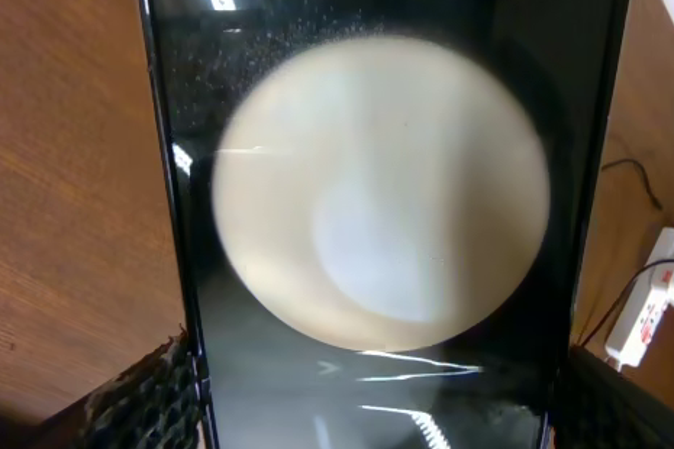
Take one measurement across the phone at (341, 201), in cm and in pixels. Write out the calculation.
Physical span ≈ 7.9 cm
Edge pixels: (170, 201), (590, 201)
Apparent span = 590 − 170 = 420 px
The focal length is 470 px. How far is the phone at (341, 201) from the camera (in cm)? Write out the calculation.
Depth = focal length × physical span ÷ apparent span = 470 × 7.9 ÷ 420 = 8.8 cm
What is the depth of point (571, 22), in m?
0.081
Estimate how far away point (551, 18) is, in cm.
8.0
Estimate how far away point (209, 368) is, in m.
0.094
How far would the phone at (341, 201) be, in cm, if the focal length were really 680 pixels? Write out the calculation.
Depth = focal length × physical span ÷ apparent span = 680 × 7.9 ÷ 420 = 12.8 cm
